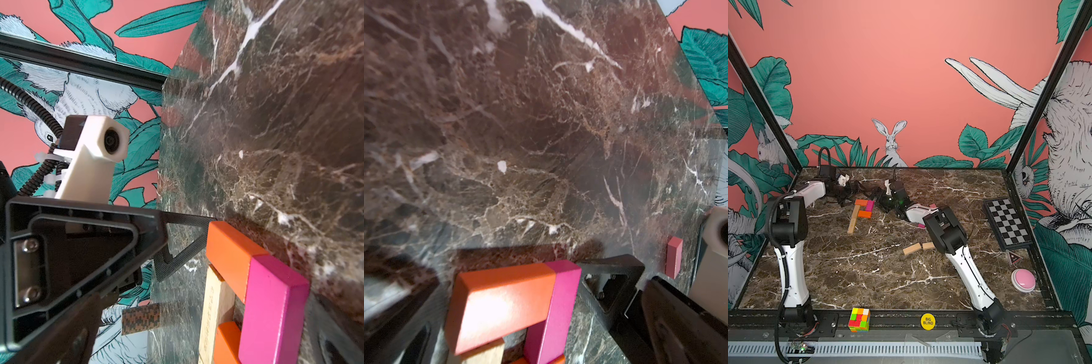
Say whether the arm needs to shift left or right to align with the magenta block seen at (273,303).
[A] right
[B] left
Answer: [A]
